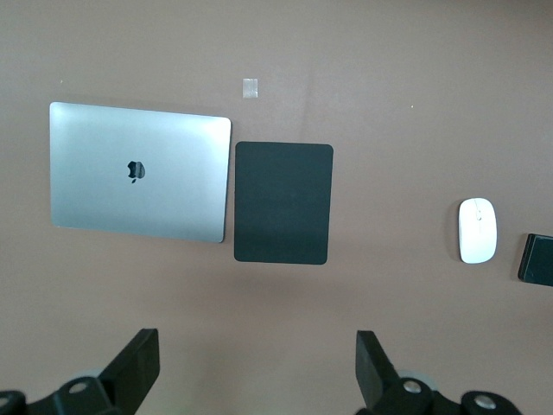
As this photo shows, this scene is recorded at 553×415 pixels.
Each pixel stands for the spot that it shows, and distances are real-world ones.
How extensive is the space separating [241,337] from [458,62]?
1.947 feet

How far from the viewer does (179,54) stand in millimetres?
539

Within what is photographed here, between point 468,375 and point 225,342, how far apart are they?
0.45 m

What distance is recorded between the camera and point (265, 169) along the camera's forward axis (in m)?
0.56

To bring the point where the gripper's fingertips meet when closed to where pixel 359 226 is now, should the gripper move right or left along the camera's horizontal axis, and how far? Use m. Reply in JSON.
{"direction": "right", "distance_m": 0.147}

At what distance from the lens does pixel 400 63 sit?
20.93 inches

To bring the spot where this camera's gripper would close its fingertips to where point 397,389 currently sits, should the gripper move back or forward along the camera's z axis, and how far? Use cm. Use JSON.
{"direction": "back", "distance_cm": 6.1}

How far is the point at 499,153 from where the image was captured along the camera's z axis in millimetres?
549

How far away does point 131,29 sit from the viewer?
53.5cm

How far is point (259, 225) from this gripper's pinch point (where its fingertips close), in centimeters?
41.6

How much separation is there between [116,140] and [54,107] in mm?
116

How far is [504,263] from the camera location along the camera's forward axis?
1.897 ft

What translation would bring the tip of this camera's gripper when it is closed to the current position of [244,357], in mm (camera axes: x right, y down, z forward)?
(-53, 209, 455)

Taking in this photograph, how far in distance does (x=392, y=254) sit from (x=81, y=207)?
1.791 feet

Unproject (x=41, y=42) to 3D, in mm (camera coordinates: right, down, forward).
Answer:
(-388, -275, 543)

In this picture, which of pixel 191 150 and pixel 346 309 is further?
pixel 346 309

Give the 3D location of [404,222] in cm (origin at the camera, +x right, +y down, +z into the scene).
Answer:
(21.5, 1.9, 57.2)

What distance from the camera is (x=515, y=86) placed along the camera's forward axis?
53.2cm

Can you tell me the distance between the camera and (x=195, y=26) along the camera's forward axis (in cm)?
53.2

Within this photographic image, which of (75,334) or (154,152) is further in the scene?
(75,334)

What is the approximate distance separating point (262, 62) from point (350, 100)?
0.15 meters

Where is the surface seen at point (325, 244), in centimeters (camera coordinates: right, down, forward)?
(8.0, 5.7, 58.1)

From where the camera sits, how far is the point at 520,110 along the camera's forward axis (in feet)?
1.76

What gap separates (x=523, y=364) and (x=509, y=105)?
0.46 metres
